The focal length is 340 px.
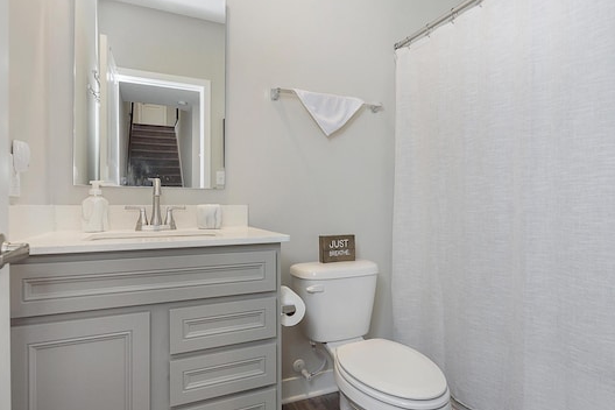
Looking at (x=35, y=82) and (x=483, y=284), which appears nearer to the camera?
(x=35, y=82)

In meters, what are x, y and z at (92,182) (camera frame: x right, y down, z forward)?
(-0.88, -0.09, 1.40)

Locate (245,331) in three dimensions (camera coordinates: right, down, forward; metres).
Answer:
(-0.22, 0.44, 1.20)

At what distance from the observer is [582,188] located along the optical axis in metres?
1.10

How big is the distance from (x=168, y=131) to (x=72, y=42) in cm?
48

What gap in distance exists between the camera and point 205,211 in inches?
59.9

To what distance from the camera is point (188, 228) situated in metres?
1.54

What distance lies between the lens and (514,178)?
52.5 inches

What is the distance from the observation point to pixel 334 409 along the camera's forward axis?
1.72m

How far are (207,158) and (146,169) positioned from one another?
0.27 meters

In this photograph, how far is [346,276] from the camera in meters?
1.59

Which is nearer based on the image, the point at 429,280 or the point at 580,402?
the point at 580,402

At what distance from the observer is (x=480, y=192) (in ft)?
4.84

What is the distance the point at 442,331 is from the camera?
5.51 ft

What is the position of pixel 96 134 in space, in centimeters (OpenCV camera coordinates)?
(-91, -30, 146)

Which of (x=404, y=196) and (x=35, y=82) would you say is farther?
(x=404, y=196)

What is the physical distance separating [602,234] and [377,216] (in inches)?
42.1

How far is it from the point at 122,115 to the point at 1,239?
40.6 inches

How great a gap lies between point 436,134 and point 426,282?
758 millimetres

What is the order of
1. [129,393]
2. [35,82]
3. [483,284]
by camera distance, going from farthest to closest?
1. [483,284]
2. [35,82]
3. [129,393]

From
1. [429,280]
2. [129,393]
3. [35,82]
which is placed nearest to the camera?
[129,393]

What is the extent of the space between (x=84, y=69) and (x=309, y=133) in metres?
1.04

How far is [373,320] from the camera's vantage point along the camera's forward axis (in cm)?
200
